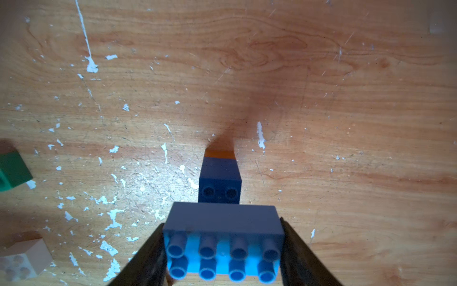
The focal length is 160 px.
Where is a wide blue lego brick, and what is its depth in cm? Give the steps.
Location: (221, 238)
Opposite edges: (164, 239), (282, 245)
Size in the image = sqrt((282 - 164)^2 + (245 - 239)^2) = 118 px
Actual size ≈ 5.9 cm
Distance from the camera = focal length * actual size / size in the image = 160 * 5.9 / 118 = 8.0 cm
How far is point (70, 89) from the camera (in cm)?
15.2
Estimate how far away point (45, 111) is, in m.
0.16
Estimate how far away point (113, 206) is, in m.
0.18
